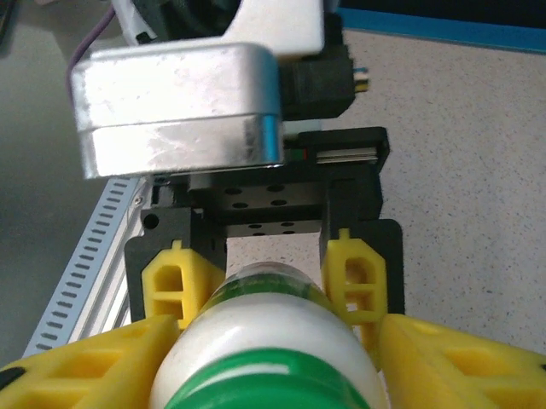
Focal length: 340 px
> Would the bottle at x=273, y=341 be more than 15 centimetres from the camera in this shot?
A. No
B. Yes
A
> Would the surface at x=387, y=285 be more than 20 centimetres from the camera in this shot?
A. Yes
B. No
B
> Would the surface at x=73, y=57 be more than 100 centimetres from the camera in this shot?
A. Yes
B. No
B
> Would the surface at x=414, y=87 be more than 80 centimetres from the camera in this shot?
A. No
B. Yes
A
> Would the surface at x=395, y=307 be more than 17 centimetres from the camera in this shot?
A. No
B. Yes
A
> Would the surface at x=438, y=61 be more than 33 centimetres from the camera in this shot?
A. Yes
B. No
A
